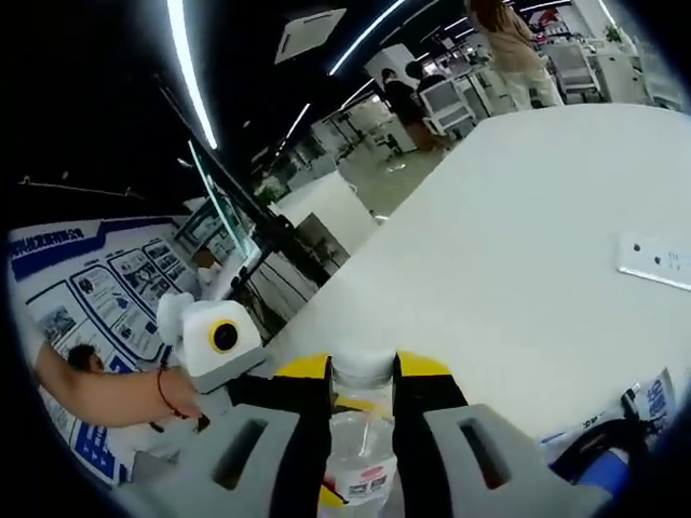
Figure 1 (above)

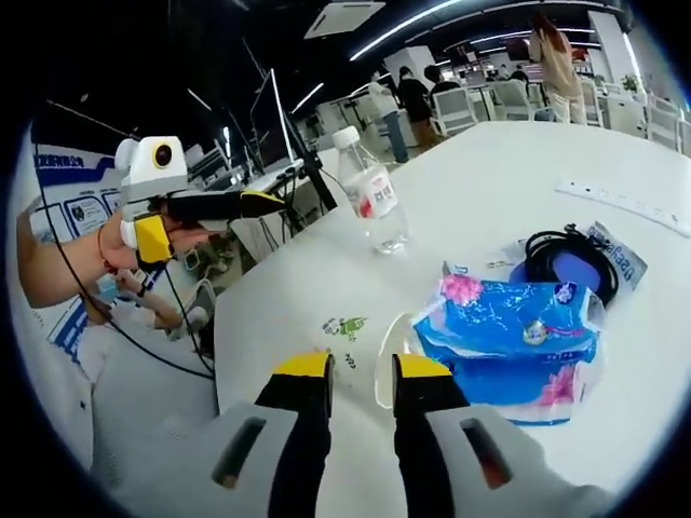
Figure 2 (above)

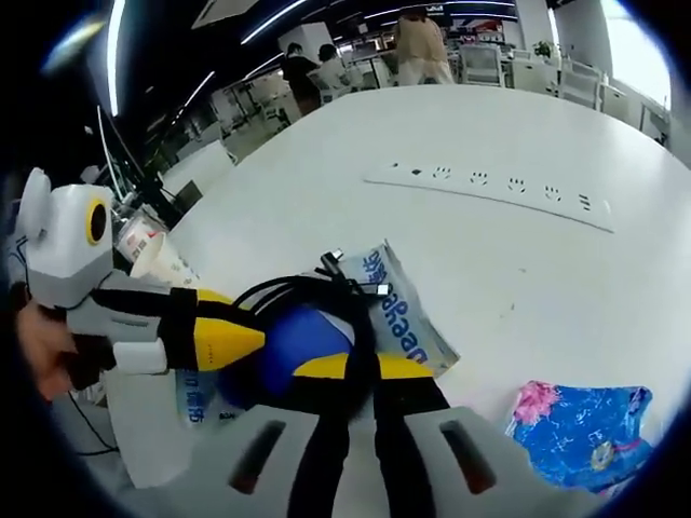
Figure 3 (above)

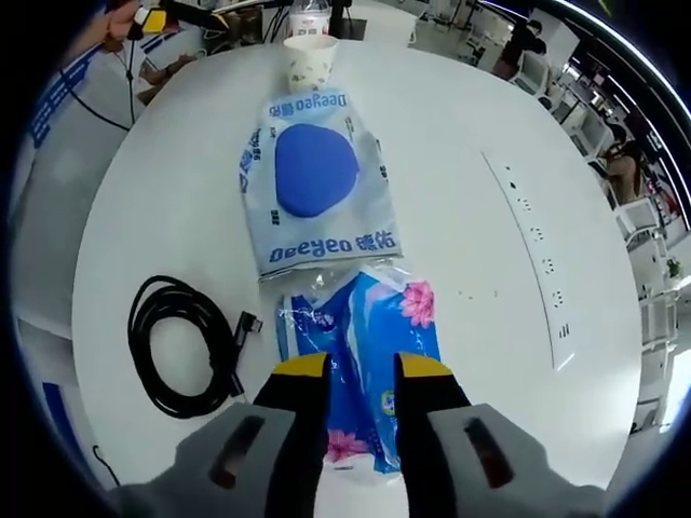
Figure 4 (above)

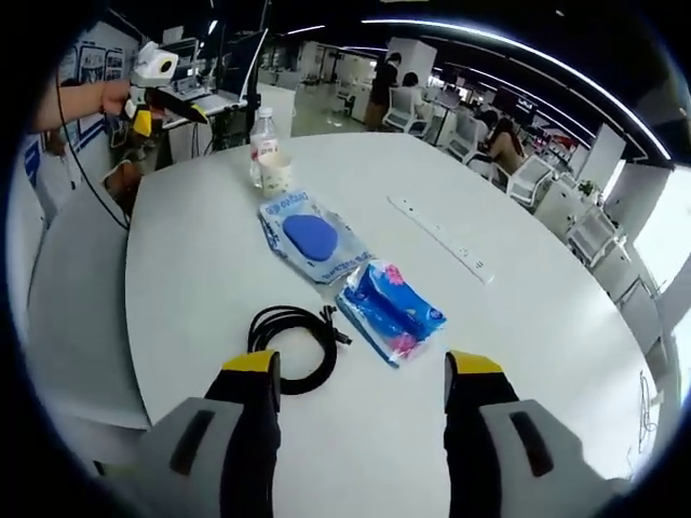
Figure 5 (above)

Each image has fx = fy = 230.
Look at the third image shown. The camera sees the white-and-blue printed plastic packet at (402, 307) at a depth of one hundred twenty-three millimetres.
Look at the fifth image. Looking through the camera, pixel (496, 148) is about one thousand nine hundred three millimetres away.
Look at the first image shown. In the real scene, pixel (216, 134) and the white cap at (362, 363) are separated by four thousand nine hundred eighty-seven millimetres, point to point.
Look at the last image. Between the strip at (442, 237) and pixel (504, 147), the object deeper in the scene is pixel (504, 147).
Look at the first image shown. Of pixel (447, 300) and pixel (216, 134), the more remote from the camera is pixel (216, 134).
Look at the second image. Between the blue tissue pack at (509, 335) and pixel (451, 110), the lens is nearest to the blue tissue pack at (509, 335).
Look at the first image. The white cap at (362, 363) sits ninety-eight millimetres from the camera.
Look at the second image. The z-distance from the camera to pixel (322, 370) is eighty-eight millimetres.
